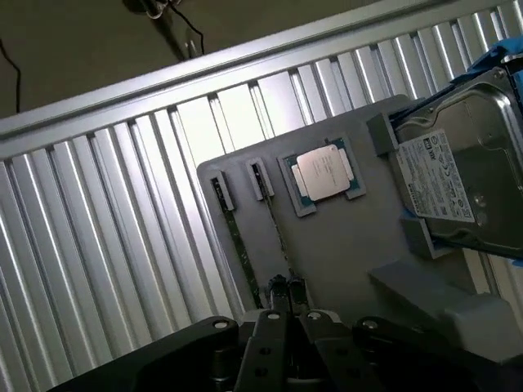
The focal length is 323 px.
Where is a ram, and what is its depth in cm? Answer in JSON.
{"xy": [273, 217], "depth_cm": 28.8}
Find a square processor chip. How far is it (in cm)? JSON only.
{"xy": [323, 171], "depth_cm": 27.9}
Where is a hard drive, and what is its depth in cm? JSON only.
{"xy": [457, 171], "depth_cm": 19.5}
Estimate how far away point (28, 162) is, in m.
0.29
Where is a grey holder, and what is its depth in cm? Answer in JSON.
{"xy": [343, 245], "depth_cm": 29.2}
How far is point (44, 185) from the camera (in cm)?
29.6
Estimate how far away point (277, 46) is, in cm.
29.6
